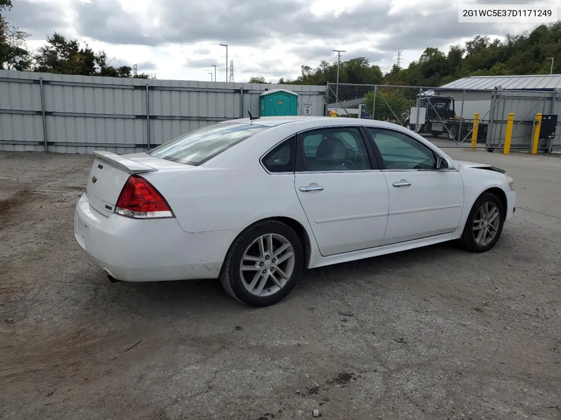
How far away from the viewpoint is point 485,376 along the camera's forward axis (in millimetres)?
2912

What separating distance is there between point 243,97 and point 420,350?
486 inches

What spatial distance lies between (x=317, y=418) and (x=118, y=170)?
7.30 ft

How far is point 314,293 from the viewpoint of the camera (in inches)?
163

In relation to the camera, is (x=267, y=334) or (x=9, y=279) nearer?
(x=267, y=334)

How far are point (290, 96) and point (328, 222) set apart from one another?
1053 cm

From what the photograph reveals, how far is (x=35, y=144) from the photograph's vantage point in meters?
13.7

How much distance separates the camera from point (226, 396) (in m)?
2.66

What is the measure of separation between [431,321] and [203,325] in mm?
1744

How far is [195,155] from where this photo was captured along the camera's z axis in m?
3.85

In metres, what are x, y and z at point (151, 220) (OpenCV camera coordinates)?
(-0.88, 0.07, 3.22)

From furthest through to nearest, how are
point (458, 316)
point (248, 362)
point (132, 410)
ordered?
point (458, 316), point (248, 362), point (132, 410)

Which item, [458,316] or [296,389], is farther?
[458,316]

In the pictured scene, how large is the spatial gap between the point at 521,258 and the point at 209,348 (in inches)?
150

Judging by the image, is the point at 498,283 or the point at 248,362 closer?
the point at 248,362

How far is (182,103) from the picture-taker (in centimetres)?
1430

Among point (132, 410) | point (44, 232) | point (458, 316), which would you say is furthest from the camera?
point (44, 232)

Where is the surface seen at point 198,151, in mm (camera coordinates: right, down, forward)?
(-679, -486, 3932)

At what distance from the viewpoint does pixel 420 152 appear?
15.6ft

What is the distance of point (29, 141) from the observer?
44.8ft

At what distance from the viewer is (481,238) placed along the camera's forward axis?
210 inches

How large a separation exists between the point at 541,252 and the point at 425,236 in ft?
5.75

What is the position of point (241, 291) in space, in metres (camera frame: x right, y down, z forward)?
(-0.30, 0.62, 3.62)
